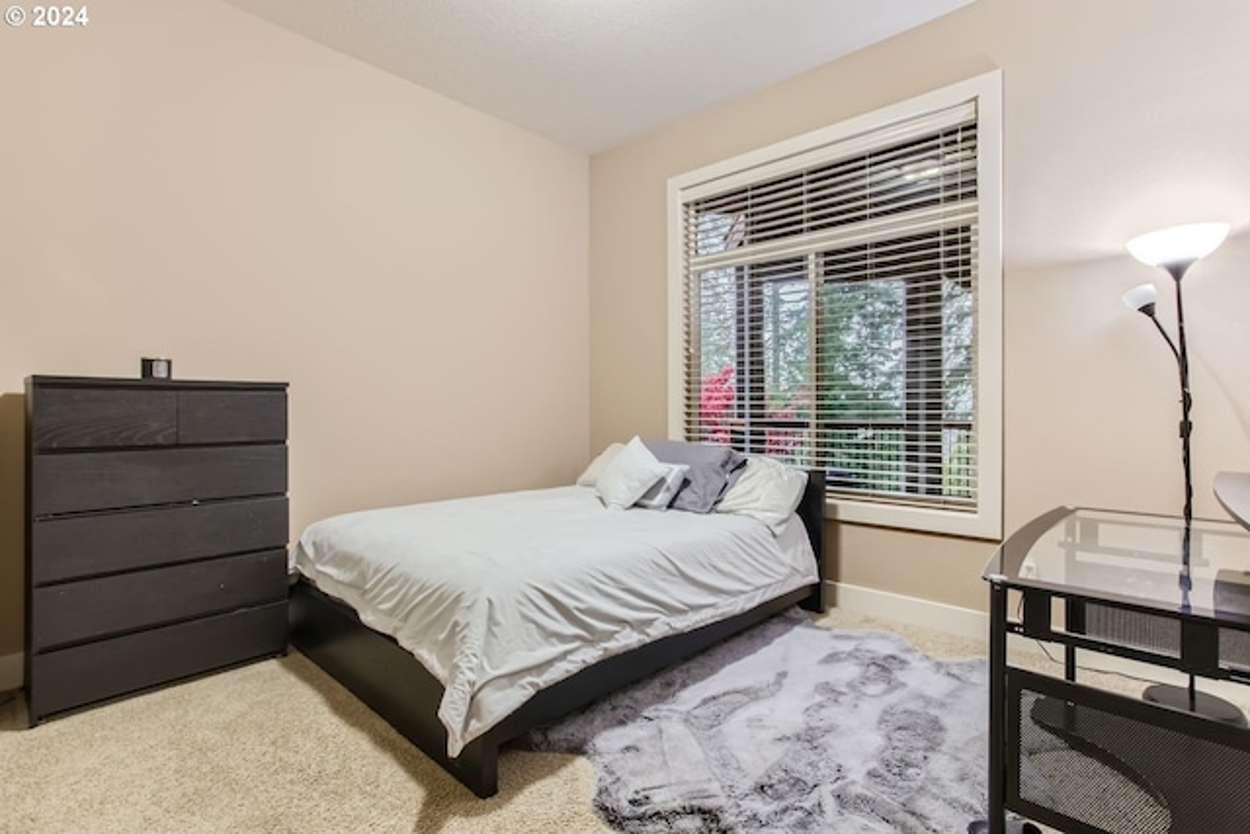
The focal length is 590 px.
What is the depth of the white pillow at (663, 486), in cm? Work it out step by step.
Opposite edges: (682, 464), (650, 509)
Real size ≈ 27.8 cm
Size in pixels = sqrt((682 - 650)^2 + (509 - 464)^2) = 55 px
Depth = focal length * real size / size in pixels = 590 * 27.8 / 55 = 298.2 cm
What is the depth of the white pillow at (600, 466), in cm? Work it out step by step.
Opposite edges: (616, 442), (582, 486)
Real size ≈ 33.2 cm
Size in pixels = sqrt((616 - 582)^2 + (486 - 442)^2) = 56 px
Depth = focal length * real size / size in pixels = 590 * 33.2 / 56 = 349.8 cm
